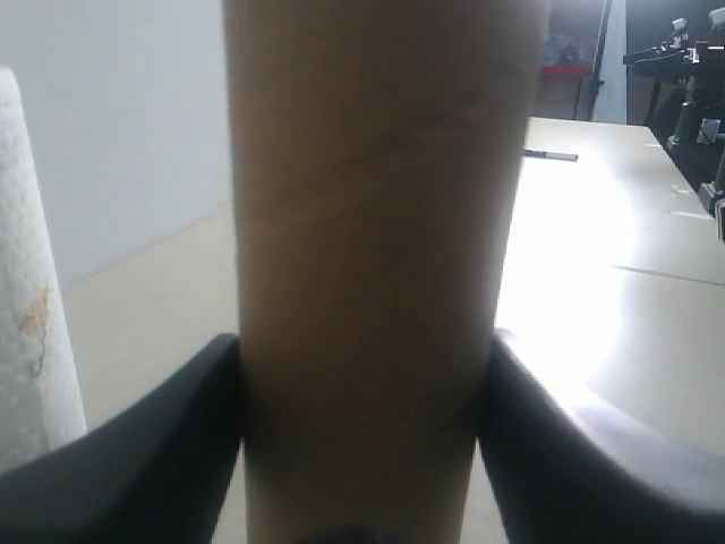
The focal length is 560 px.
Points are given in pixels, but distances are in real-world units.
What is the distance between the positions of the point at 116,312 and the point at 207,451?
49.9cm

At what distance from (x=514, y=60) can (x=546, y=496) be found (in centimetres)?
6.1

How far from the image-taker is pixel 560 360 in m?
0.483

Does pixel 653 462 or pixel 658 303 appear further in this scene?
pixel 658 303

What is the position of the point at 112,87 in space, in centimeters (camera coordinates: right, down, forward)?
(-25.8, -16.5, 58.5)

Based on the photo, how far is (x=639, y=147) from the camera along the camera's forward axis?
1424mm

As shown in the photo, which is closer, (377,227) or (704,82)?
(377,227)

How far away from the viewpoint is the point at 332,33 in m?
0.074

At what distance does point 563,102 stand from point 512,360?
138.05 inches

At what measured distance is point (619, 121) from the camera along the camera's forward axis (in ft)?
9.167

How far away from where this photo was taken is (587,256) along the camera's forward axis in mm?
713

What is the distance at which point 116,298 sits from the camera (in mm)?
561

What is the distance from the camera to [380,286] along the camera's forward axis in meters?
0.085

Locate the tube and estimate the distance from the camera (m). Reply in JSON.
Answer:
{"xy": [374, 261], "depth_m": 0.084}

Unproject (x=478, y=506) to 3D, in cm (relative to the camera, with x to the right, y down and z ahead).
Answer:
(7.0, 15.5, 33.5)

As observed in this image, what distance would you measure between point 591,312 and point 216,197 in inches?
20.13

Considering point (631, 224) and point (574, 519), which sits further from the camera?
point (631, 224)

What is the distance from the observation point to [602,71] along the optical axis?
292.3 centimetres
